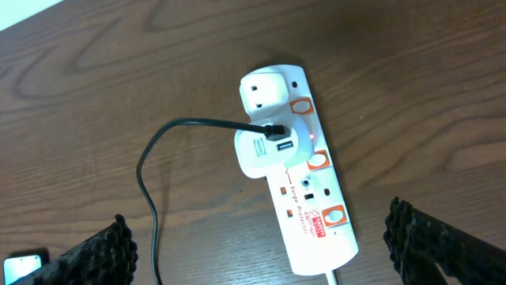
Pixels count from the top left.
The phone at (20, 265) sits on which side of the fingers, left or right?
In the photo, the phone at (20, 265) is found to the left of the gripper.
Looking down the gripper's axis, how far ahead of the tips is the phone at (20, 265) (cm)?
Measured along the approach axis, the fingertips are short of the phone at (20, 265) by 17.6 centimeters.
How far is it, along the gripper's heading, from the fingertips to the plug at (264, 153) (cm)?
Looking down the gripper's axis, the fingertips are behind the plug at (264, 153) by 13.3 centimeters.
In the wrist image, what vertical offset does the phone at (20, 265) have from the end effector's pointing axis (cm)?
For the arm to point straight at the phone at (20, 265), its up/down shift in the gripper's own frame is 23.2 centimeters down.
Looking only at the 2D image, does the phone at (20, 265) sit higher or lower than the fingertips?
The phone at (20, 265) is lower in the 2D image.
